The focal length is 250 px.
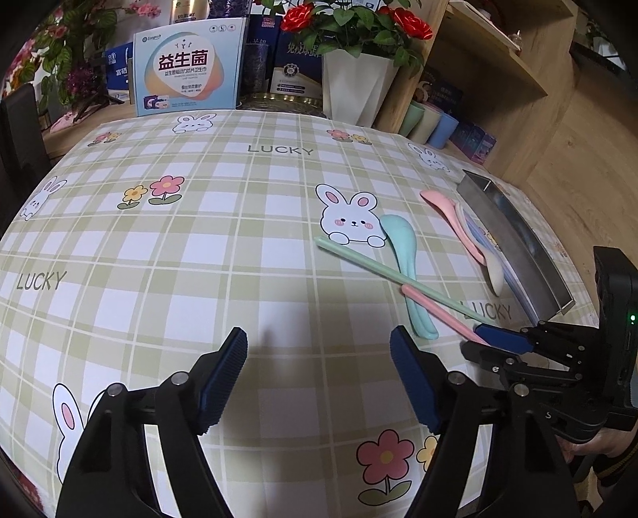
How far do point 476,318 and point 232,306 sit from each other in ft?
0.729

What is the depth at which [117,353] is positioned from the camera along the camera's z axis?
11.8 centimetres

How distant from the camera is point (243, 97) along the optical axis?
0.502 metres

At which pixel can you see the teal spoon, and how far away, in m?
(407,271), 0.213 m

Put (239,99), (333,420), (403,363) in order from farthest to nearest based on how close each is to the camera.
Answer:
1. (239,99)
2. (333,420)
3. (403,363)

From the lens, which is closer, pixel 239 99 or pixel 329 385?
pixel 329 385

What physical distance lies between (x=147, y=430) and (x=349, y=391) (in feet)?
0.442

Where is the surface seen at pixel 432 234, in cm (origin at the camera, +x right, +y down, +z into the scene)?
(13.7, -3.6, 26.8)

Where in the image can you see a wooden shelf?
(491, 60)

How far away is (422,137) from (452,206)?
37.4 centimetres

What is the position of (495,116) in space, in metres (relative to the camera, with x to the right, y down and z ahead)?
(0.594, -0.498, 0.543)

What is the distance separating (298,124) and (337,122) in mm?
99

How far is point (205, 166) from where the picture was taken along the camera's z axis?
0.259 meters

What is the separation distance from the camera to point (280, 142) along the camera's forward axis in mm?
330

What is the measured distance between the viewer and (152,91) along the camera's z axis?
37.3cm

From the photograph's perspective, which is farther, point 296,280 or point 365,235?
point 365,235

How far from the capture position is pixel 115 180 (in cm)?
21.7

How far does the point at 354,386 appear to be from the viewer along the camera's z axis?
14.7 cm

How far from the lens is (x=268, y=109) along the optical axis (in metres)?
0.489

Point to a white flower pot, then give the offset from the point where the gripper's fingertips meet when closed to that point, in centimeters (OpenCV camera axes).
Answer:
(359, 88), offset (8.6, -39.4, 27.0)
